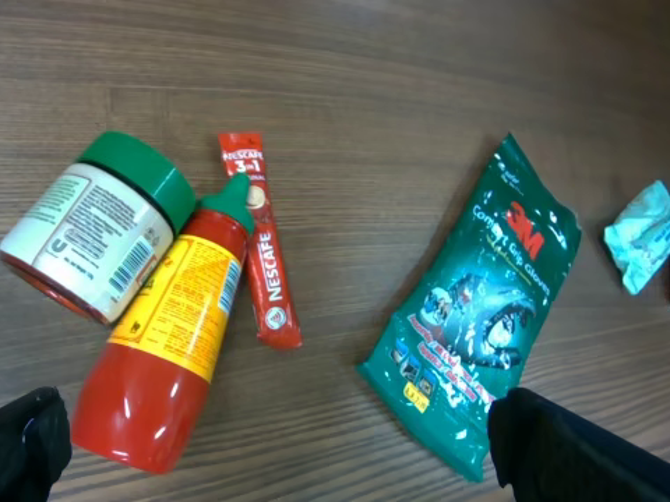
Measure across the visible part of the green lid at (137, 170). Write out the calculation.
Actual span ~ 6.2 cm
Edges: (95, 139), (193, 211)
Span in the image = sqrt((193 - 95)**2 + (211 - 139)**2) = 122 px
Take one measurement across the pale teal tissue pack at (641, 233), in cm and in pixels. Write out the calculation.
Actual span ~ 6.6 cm
Edges: (621, 213), (666, 258)
Span in the image = sqrt((666 - 621)**2 + (258 - 213)**2) = 64 px
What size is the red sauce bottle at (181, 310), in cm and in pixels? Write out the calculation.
Actual span ~ 17.8 cm
Edges: (115, 459), (242, 175)
Span in the image = sqrt((242 - 115)**2 + (459 - 175)**2) = 311 px
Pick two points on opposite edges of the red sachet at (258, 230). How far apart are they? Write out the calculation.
Actual span ~ 15.2 cm
Edges: (239, 133), (282, 349)
Span in the image = sqrt((282 - 239)**2 + (349 - 133)**2) = 220 px
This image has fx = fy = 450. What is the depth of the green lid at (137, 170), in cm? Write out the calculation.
Distance from the camera = focal length * actual span / span in the image = 450 * 6.2 / 122 = 22.9 cm
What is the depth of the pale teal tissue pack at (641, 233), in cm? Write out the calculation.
Distance from the camera = focal length * actual span / span in the image = 450 * 6.6 / 64 = 46.4 cm
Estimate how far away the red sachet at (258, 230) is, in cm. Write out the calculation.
Distance from the camera = focal length * actual span / span in the image = 450 * 15.2 / 220 = 31.1 cm
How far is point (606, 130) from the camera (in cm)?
54.1
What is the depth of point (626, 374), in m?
0.47
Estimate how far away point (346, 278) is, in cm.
34.3
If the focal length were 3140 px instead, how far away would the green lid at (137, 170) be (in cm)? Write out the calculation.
Distance from the camera = focal length * actual span / span in the image = 3140 * 6.2 / 122 = 159.6 cm
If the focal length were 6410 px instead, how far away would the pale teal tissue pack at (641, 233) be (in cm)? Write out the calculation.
Distance from the camera = focal length * actual span / span in the image = 6410 * 6.6 / 64 = 661.0 cm
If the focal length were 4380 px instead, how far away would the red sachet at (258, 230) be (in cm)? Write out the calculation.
Distance from the camera = focal length * actual span / span in the image = 4380 * 15.2 / 220 = 302.6 cm
